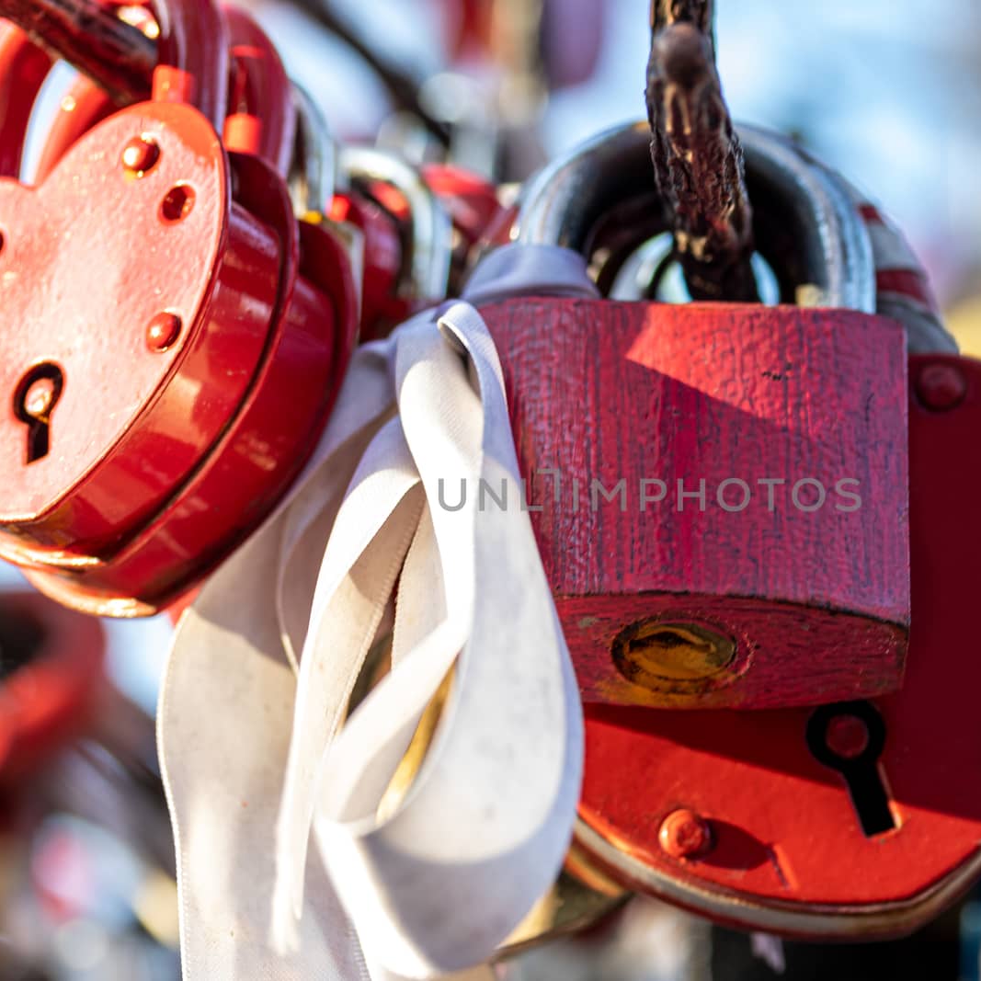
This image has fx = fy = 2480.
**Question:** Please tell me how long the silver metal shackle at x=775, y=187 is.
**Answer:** 4.1 centimeters

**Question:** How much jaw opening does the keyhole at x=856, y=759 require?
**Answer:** 0.8 centimeters

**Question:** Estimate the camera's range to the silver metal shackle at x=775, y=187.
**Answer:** 30.0 centimeters

